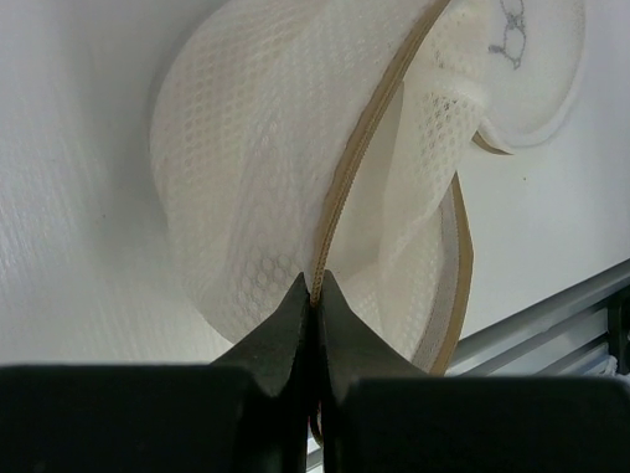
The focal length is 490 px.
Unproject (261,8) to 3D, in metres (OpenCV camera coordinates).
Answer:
(-0.023, -0.096, 0.201)

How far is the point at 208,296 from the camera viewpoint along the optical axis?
17.9cm

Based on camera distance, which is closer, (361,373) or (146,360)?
(361,373)

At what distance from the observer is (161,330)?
22.0 centimetres

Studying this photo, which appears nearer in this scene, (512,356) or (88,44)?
(88,44)

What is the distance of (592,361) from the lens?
0.398m

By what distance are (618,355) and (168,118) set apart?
1.316 ft

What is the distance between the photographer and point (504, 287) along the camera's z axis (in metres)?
0.331

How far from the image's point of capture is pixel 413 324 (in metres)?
0.186

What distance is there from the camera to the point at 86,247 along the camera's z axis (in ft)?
0.653

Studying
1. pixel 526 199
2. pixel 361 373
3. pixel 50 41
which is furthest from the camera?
pixel 526 199

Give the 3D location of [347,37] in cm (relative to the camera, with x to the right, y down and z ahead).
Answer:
(1.1, -6.4, 15.4)

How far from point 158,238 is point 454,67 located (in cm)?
13.9

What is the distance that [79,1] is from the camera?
184mm

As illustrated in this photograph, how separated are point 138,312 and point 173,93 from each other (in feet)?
0.311

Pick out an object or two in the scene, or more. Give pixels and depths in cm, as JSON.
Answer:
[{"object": "laundry bag", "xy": [287, 158], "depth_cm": 14.9}]

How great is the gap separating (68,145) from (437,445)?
19.6cm

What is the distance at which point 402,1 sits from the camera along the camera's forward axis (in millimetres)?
155
